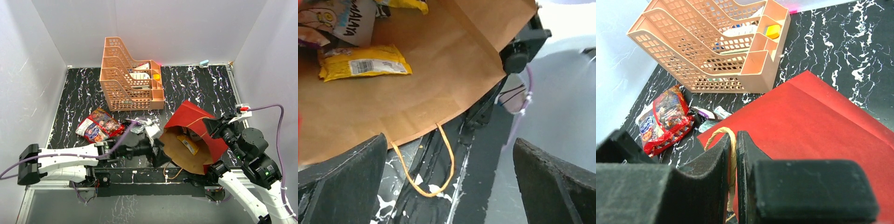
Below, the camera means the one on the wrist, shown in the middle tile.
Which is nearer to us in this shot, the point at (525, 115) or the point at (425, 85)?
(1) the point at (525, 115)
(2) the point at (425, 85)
(2) the point at (425, 85)
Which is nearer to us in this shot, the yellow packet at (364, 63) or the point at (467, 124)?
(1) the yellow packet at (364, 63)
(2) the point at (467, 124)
(1) the yellow packet at (364, 63)
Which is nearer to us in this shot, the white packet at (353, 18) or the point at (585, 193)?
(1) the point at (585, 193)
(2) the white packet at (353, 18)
(1) the point at (585, 193)
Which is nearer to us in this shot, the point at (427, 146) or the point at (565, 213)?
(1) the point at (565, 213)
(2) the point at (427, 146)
(1) the point at (565, 213)
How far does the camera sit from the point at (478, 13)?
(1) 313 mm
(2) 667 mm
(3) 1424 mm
(1) 313 mm
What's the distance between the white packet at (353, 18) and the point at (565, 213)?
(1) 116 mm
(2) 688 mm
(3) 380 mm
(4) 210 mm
(3) 380 mm
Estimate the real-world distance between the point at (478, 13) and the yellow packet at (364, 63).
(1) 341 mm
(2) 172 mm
(2) 172 mm
